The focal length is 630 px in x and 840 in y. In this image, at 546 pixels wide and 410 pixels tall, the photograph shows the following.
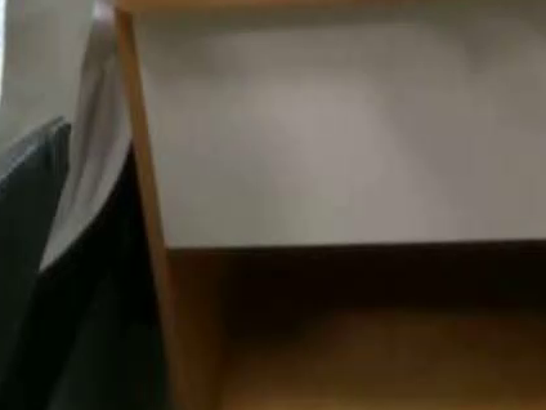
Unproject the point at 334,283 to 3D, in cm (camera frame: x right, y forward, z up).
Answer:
(7.4, 77.3, -6.9)

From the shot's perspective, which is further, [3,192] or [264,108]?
[264,108]

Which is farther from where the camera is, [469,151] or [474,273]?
[474,273]

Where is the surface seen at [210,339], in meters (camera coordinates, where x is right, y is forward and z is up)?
(-0.061, 0.634, -0.098)

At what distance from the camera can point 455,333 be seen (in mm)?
708

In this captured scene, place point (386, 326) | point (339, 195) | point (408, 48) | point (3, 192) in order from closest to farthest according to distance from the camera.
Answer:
1. point (3, 192)
2. point (408, 48)
3. point (339, 195)
4. point (386, 326)

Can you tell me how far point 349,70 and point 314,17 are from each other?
1.43 inches

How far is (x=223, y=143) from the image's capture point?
0.45 meters

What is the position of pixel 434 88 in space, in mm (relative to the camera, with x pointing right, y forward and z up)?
(107, 413, 58)

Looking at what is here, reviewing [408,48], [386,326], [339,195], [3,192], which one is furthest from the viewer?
[386,326]

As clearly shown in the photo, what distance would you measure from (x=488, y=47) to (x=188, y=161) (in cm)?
21.6

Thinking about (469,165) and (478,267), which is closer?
(469,165)

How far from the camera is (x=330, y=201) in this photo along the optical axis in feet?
1.51

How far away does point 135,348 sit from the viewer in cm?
80.9

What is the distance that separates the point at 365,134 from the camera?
0.43 metres

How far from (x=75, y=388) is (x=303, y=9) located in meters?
0.41

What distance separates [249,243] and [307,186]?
6.0 cm

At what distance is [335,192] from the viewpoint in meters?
0.46

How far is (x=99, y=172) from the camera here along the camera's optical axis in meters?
0.52

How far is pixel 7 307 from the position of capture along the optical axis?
0.332ft

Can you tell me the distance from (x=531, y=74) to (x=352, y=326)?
36.9 centimetres

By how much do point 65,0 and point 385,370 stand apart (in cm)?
49.9

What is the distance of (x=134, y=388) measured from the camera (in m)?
0.77
